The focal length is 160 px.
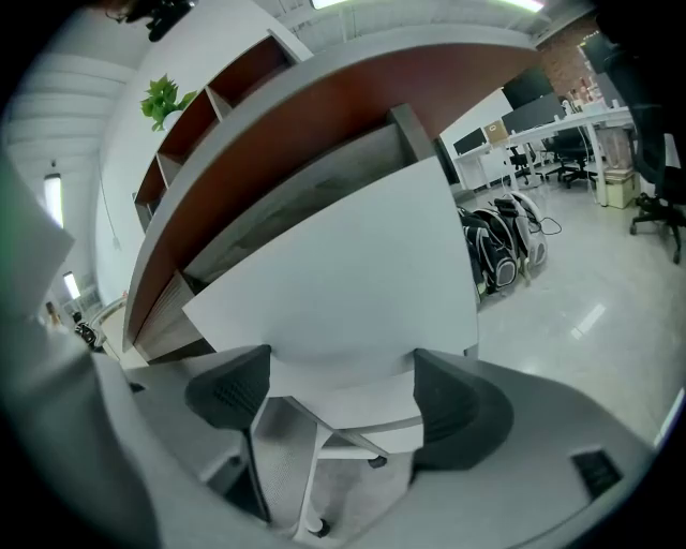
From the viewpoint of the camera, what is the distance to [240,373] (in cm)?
5.7

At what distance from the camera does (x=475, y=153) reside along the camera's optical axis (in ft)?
6.185

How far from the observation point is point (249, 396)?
6.0 cm

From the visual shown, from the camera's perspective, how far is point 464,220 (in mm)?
701

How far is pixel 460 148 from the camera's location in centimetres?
211.0

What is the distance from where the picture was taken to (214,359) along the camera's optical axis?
2.21 inches

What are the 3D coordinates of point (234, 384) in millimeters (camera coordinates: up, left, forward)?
(-48, 46, 52)

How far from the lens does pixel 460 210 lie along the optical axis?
0.900m

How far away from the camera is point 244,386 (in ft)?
0.192

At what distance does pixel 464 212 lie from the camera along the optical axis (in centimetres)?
84.9
